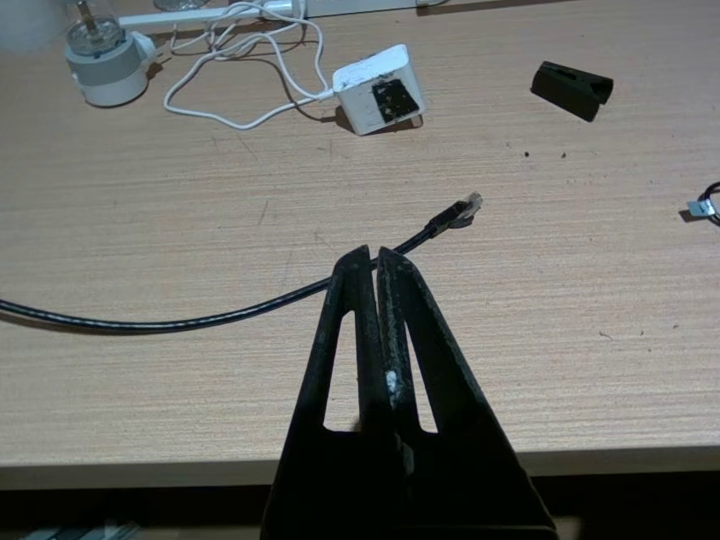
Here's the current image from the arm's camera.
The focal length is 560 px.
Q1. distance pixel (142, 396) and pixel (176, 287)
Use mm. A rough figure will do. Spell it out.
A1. seventy-eight millimetres

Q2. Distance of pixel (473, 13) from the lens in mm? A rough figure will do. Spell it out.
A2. five hundred forty millimetres

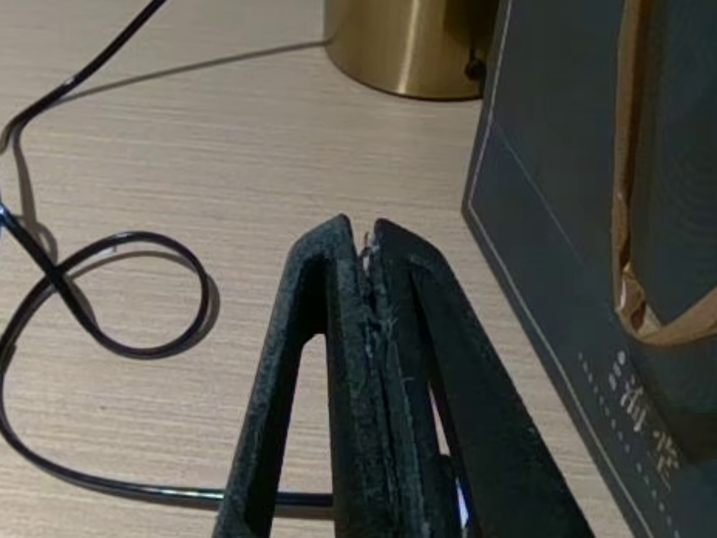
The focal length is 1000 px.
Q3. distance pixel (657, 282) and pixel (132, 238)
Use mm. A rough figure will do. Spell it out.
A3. two hundred forty millimetres

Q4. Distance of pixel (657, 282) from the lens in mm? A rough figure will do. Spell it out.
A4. three hundred twelve millimetres

